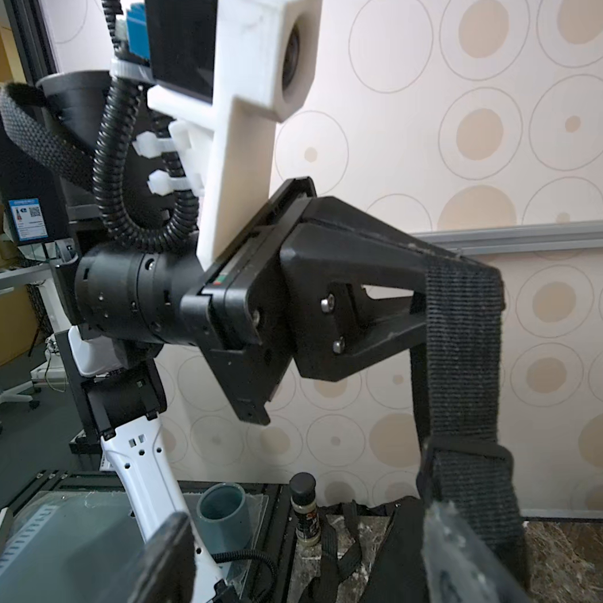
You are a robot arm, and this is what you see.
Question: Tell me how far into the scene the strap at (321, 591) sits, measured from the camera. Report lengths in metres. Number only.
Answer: 0.069

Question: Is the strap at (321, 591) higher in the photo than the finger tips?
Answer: no

